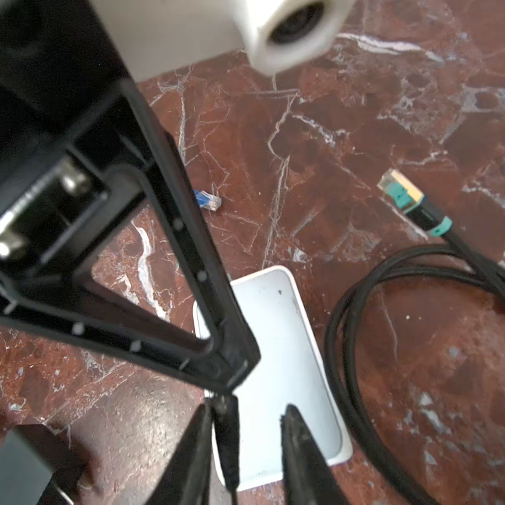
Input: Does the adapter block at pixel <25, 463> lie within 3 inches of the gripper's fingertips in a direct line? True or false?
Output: false
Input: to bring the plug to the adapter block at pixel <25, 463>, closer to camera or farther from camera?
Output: farther
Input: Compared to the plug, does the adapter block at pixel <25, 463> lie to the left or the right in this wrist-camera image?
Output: left
